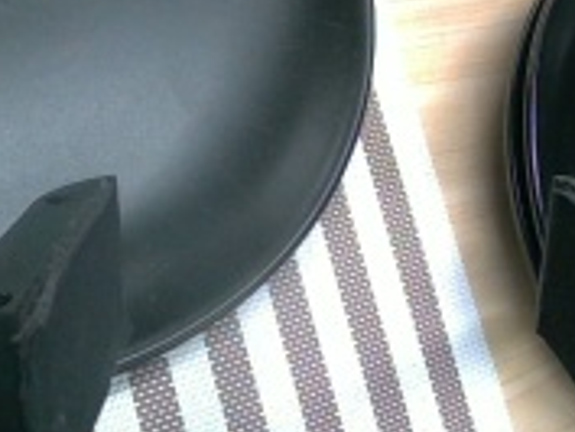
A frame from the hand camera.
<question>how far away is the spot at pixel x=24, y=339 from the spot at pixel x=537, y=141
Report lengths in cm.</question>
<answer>I get 17.8 centimeters.</answer>
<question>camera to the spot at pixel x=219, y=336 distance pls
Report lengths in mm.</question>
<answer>I'd say 198 millimeters.</answer>
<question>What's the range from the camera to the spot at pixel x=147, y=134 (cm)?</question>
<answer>Its depth is about 18.9 centimeters.</answer>
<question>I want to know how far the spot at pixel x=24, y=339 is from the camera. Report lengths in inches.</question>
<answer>2.7 inches from the camera.</answer>
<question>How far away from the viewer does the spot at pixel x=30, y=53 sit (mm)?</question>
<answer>Approximately 179 millimeters.</answer>
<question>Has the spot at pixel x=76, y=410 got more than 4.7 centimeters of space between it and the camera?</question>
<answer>Yep</answer>
